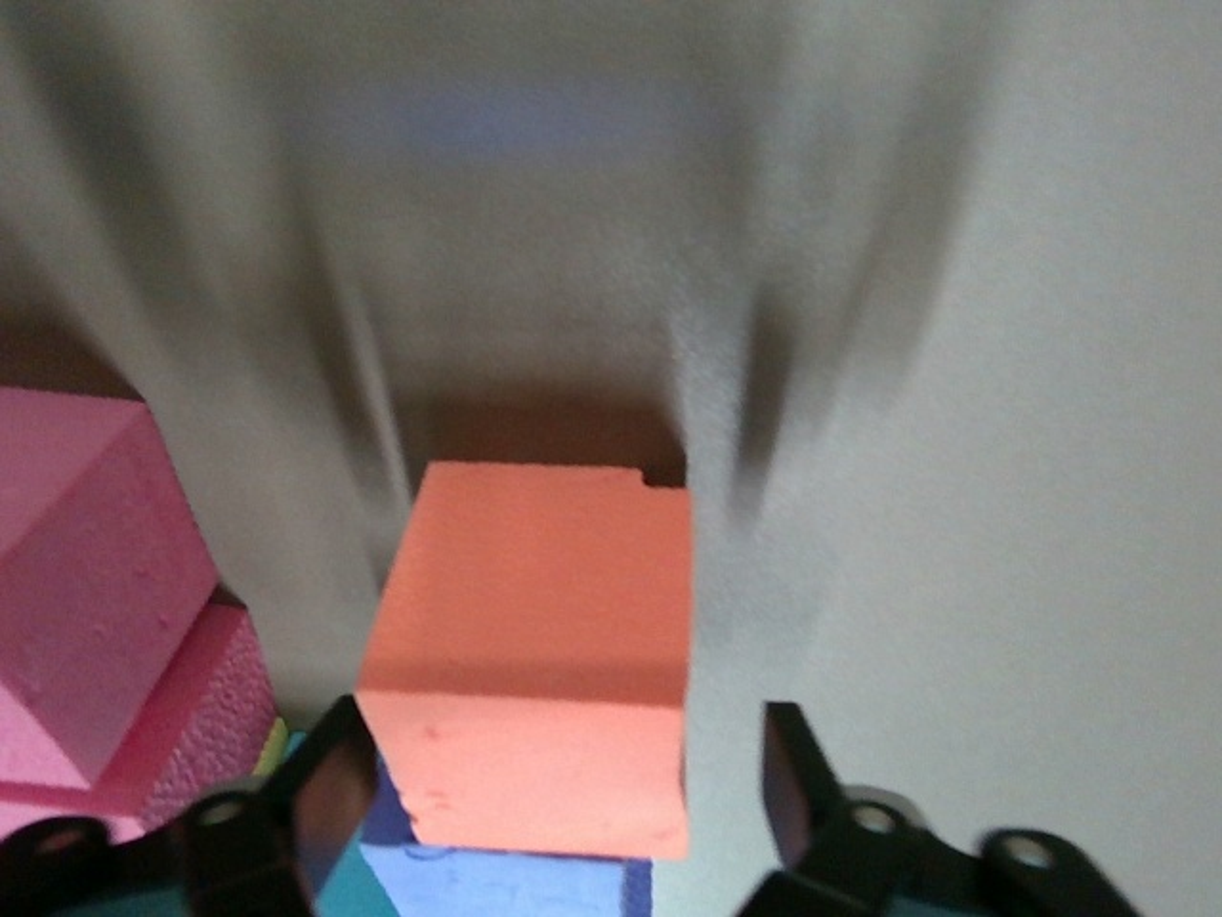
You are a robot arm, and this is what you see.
A crop window is centered on the pink block @ (107, 574). To re-center it on the orange block @ (524, 682), which way should it slide, left or right?

right

Horizontally in the camera view, the space between the orange block @ (524, 682) and the pink block @ (107, 574) lies on which side of the orange block @ (524, 682), right or left?

left

